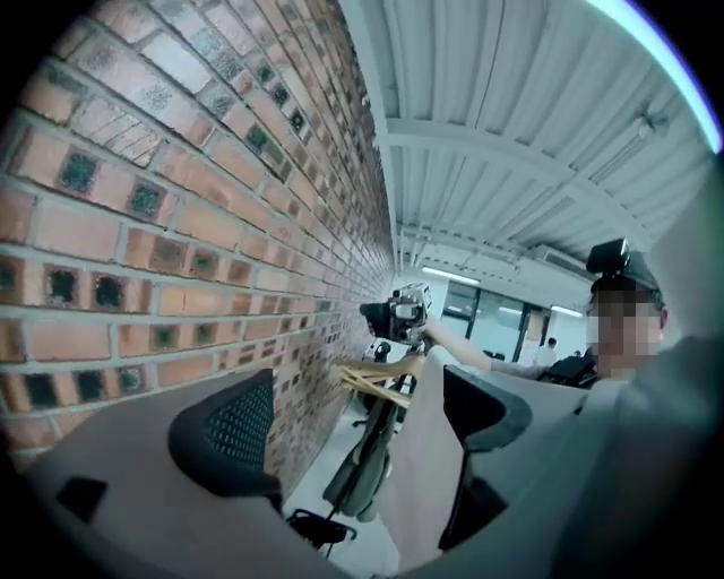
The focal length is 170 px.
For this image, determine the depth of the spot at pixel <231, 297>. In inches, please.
10.9in
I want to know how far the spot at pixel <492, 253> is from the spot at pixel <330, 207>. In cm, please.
264.2cm
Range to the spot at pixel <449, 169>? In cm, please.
128.2cm
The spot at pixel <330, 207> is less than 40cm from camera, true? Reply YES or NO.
NO
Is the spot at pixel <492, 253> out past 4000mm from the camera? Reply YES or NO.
NO
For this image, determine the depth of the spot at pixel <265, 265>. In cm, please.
34.3cm
